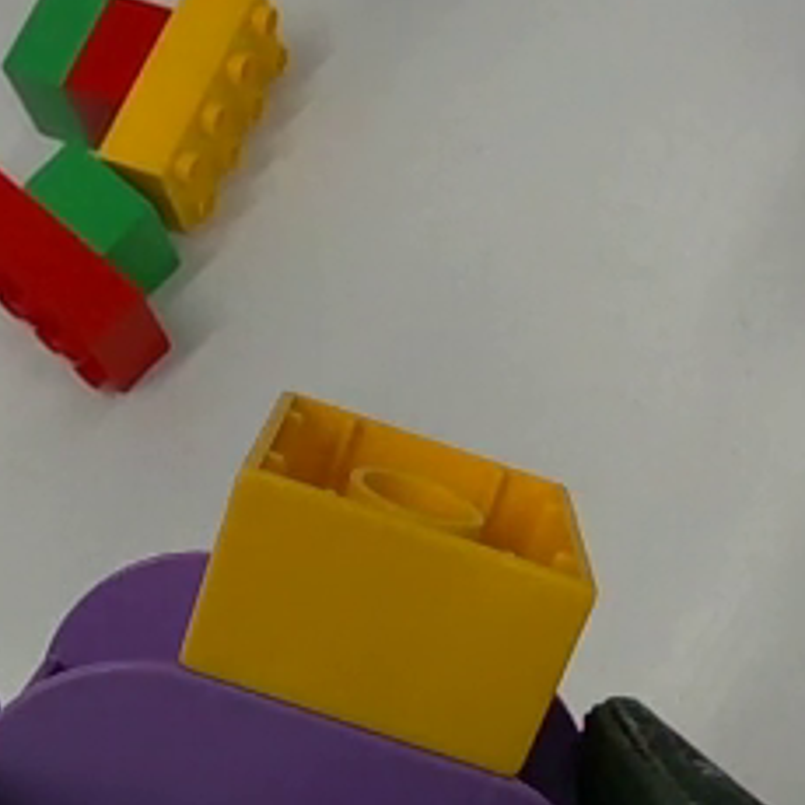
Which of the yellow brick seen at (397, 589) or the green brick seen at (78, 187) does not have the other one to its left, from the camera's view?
the green brick
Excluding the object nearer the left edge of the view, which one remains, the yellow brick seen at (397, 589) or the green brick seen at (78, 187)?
the yellow brick
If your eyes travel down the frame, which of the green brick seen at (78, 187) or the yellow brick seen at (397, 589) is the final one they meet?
the yellow brick
